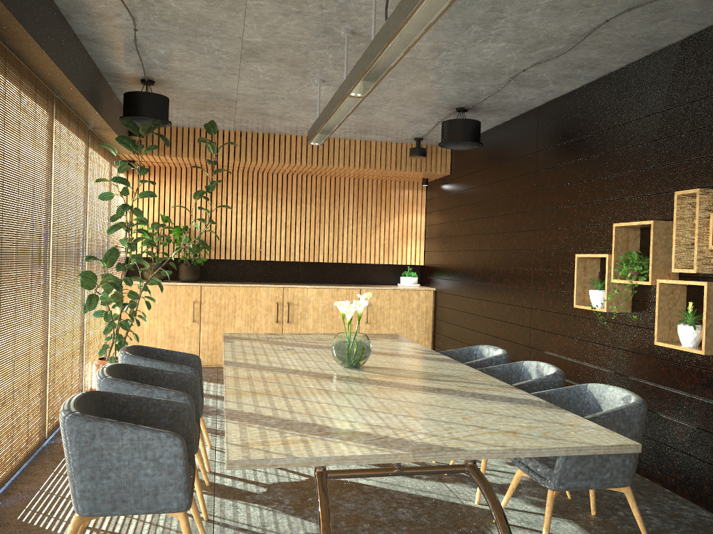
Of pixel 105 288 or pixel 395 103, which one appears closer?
pixel 105 288

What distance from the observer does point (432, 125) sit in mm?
8089

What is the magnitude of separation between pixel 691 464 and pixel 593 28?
3.32 m

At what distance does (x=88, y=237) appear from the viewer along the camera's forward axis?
22.8 feet

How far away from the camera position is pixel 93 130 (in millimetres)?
6934

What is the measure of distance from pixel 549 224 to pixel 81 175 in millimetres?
4994

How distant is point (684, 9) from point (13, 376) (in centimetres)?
543

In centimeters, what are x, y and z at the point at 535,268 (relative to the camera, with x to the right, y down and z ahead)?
(200, 2, 688)

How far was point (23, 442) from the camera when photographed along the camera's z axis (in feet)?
15.7

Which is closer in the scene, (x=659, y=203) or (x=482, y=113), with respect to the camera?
(x=659, y=203)

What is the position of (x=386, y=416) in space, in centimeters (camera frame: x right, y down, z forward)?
(15, 75, 311)

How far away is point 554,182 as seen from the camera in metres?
6.54

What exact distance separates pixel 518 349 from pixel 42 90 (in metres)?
5.52

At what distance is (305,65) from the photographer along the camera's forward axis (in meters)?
5.71

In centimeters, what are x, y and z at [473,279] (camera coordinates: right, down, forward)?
(163, 17, 856)

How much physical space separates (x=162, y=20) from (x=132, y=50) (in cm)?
88

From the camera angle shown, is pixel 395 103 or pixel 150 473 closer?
pixel 150 473

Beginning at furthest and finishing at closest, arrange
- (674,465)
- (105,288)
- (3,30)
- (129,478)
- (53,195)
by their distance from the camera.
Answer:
(105,288), (53,195), (674,465), (3,30), (129,478)

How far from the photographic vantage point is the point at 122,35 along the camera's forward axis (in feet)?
16.7

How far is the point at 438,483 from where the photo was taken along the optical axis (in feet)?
15.6

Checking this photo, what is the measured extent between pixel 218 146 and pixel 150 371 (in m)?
5.02

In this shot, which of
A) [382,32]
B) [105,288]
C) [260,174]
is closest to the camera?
[382,32]

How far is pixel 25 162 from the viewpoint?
15.3ft
